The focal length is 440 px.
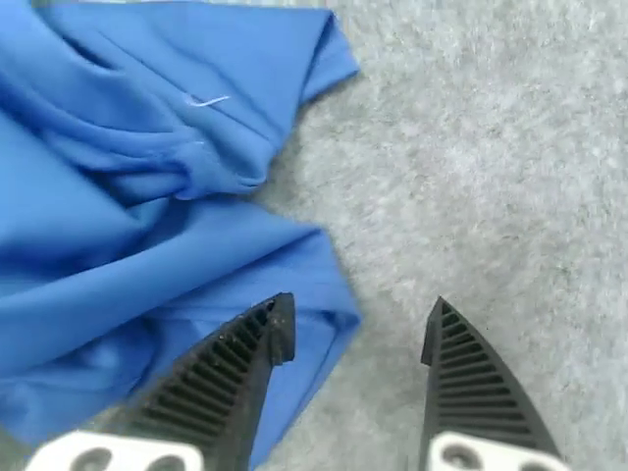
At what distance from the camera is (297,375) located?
0.183 meters

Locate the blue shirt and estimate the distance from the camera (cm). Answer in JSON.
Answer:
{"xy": [128, 197], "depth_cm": 15.2}

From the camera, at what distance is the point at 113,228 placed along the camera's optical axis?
13.8 centimetres

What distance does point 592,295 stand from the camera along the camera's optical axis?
20.4 cm

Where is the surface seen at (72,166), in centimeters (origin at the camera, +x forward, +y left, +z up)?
(14.1, 8.0, 2.2)

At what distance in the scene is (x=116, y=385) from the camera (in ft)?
0.509

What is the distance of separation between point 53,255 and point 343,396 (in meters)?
0.126

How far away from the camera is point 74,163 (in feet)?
0.473

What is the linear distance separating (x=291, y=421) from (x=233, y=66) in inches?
5.84

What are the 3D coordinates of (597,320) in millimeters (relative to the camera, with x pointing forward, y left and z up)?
(205, -126, -39)

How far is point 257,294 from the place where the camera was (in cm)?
17.7

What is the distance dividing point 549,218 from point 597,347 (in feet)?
0.214

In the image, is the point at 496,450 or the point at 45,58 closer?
the point at 496,450

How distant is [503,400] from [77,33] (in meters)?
0.188

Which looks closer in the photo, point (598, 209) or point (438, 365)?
point (438, 365)

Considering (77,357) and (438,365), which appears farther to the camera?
(77,357)

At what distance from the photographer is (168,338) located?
0.176 metres

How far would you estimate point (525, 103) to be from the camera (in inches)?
7.68
